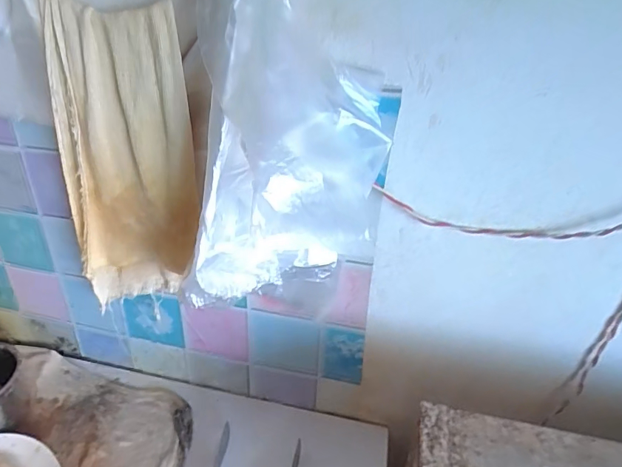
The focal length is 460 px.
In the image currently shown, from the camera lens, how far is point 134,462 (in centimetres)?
61.0

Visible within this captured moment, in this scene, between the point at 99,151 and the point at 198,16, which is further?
the point at 99,151

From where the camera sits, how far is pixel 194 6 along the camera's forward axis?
1.254 ft

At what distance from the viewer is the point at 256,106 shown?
37.4 centimetres

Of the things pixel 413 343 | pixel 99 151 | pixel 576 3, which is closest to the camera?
pixel 576 3

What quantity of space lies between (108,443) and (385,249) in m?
0.469

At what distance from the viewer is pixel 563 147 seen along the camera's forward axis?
0.421m

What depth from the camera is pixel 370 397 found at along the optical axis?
65.2cm

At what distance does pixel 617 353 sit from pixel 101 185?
595mm

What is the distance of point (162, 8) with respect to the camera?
15.52 inches

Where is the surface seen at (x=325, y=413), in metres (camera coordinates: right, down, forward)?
(0.019, 0.262, 0.688)

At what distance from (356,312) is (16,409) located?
53.0cm

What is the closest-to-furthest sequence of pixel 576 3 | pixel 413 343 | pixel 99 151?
1. pixel 576 3
2. pixel 99 151
3. pixel 413 343

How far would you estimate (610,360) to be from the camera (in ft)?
1.739

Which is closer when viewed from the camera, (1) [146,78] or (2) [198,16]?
(2) [198,16]

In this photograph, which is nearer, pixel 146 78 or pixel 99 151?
pixel 146 78

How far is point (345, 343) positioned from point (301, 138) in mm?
325

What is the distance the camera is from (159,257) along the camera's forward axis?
546mm

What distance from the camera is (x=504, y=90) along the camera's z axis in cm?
40.5

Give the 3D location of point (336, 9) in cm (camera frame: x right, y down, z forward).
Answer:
(2.2, -19.5, 39.0)

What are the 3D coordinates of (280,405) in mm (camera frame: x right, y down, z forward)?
(-47, 257, 697)

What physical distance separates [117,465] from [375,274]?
1.401ft

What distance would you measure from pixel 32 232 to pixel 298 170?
494 millimetres
